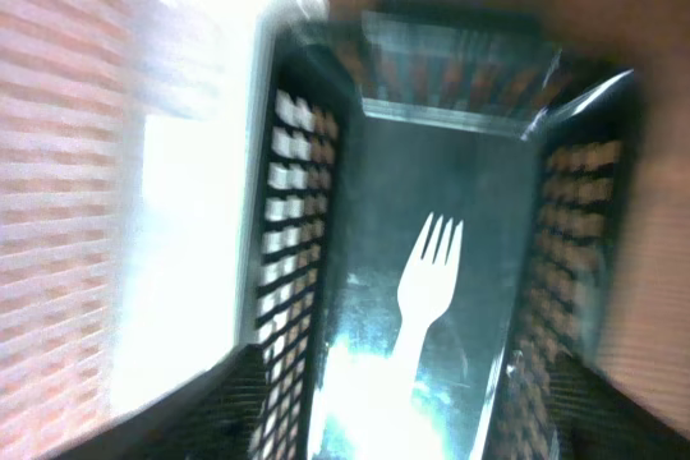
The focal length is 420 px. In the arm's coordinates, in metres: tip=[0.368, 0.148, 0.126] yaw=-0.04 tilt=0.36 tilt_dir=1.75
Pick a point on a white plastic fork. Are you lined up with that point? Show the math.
White plastic fork: at (429, 272)
Going straight down, the gripper lands at: (426, 274)
Gap right in the image ~ 0.002 m
Gap up in the image ~ 0.001 m
Image right, in the arm's axes = (cos(yaw), sin(yaw)) = (cos(-0.04), sin(-0.04)) = (0.999, -0.040)
Image up, in the arm's axes = (-sin(yaw), cos(yaw)) = (0.040, 0.999)
Move = gap right * image right + gap up * image up = 0.002 * (0.999, -0.040) + 0.001 * (0.040, 0.999) = (0.002, 0.001) m
Goal = tip + move = (0.368, 0.148) + (0.002, 0.001) = (0.370, 0.149) m
Length of the move = sqrt(0.002**2 + 0.001**2) = 0.002 m
Lined up (within 0.02 m)? 0.002 < 0.02, so yes
